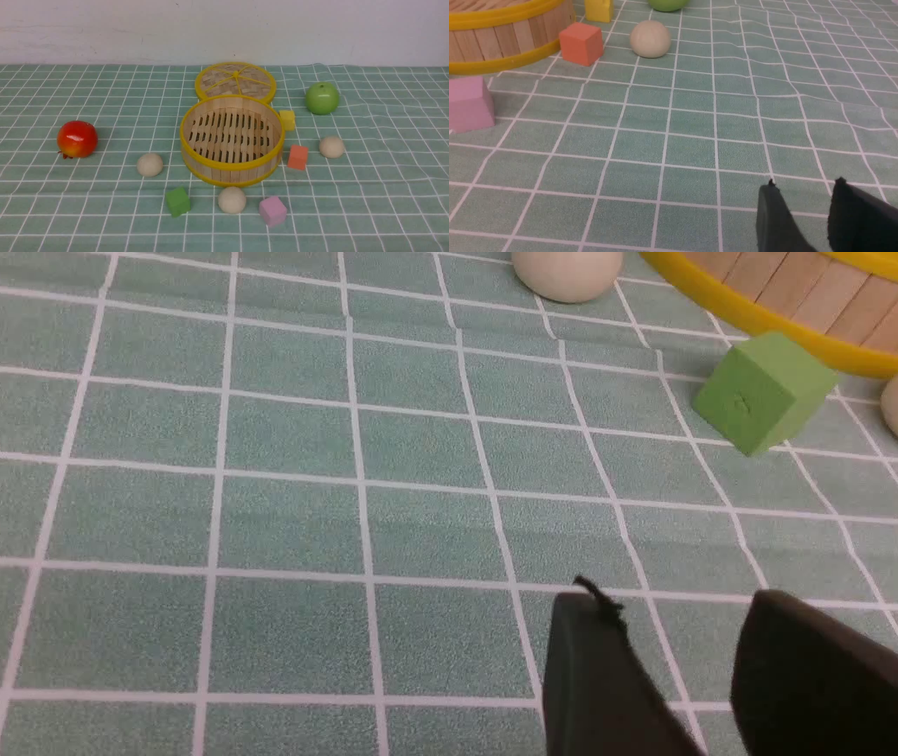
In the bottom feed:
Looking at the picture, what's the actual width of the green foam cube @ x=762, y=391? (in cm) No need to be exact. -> Approximately 4 centimetres.
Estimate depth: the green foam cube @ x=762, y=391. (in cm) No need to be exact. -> Approximately 31 centimetres.
